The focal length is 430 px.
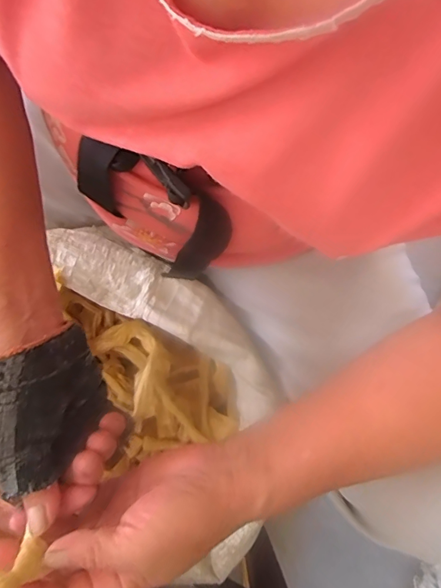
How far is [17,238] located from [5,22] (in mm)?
125

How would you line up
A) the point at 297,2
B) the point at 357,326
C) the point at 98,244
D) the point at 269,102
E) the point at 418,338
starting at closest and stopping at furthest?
the point at 297,2
the point at 269,102
the point at 418,338
the point at 357,326
the point at 98,244

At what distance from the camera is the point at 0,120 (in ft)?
0.938

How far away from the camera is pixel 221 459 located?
0.271m

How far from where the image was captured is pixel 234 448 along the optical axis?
27.7cm

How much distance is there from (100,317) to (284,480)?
0.326 meters

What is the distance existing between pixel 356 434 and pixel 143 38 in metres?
0.238

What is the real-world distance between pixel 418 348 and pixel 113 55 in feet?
0.796

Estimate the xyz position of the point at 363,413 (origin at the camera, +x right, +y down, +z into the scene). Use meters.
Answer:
(0.088, 0.073, 0.265)

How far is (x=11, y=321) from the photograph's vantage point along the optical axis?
0.268 m

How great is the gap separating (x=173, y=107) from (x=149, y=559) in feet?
0.755

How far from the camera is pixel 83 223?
0.480 metres

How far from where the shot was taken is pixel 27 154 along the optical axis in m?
0.311

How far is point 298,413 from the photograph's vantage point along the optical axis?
284mm

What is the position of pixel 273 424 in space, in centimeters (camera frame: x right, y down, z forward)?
(3.4, 8.5, 28.2)

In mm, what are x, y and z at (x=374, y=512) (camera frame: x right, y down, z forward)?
(116, 164, 325)

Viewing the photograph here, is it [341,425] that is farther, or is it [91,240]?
[91,240]

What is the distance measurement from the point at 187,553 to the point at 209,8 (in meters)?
0.266

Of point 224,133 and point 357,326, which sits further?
point 357,326

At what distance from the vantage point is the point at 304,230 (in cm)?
23.3

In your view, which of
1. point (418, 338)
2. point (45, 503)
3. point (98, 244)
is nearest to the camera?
point (45, 503)

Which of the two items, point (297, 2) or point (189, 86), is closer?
point (297, 2)

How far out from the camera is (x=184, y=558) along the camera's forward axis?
243 millimetres
